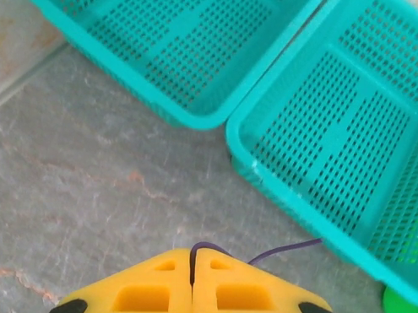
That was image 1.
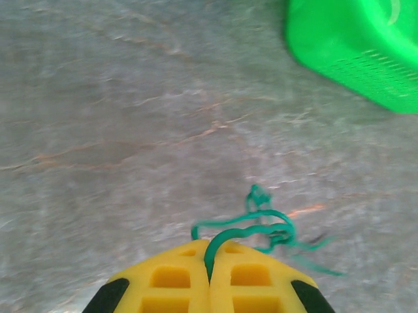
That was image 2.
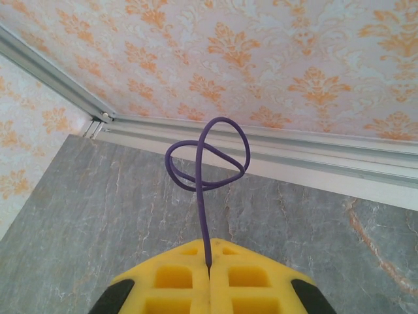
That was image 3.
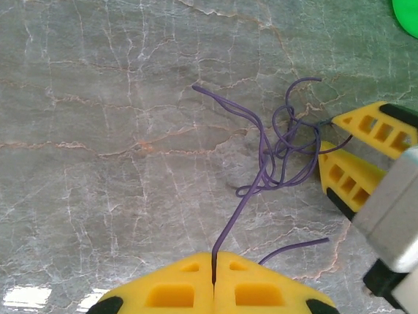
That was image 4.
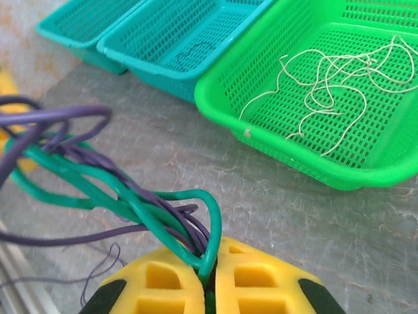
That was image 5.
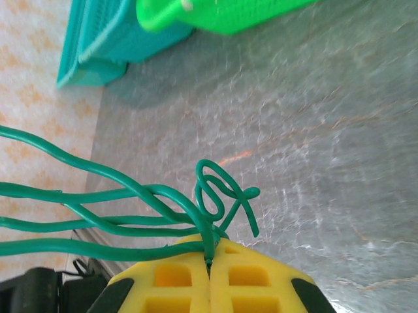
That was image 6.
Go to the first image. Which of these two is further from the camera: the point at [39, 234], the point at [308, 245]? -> point at [308, 245]
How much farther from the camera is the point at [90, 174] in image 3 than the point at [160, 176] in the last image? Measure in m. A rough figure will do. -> 0.06
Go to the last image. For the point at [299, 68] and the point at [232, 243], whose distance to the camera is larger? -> point at [299, 68]
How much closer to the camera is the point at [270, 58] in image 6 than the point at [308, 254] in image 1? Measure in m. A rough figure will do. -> 0.18
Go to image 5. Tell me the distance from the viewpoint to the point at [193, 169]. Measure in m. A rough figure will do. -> 0.38
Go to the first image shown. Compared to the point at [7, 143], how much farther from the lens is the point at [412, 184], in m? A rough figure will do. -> 0.10
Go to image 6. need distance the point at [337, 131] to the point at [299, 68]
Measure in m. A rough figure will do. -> 0.07
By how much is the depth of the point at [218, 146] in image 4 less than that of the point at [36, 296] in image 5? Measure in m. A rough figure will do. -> 0.14
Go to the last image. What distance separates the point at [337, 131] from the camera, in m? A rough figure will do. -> 0.18
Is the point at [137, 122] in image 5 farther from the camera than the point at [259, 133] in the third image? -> Yes
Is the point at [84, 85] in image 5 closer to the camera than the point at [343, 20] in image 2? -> No
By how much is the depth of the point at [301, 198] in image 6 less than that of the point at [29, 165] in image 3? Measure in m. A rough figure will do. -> 0.30
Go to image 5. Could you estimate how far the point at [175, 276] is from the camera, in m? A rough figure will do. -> 0.07
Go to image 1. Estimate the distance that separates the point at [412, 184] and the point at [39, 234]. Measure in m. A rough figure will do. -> 0.46
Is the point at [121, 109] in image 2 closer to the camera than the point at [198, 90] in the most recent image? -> Yes
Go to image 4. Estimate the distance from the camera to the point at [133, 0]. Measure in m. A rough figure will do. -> 0.18
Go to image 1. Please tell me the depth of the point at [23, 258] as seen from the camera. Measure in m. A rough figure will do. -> 0.33
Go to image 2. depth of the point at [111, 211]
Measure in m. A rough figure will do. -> 0.17
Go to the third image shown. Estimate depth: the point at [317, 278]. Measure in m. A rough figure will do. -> 0.21
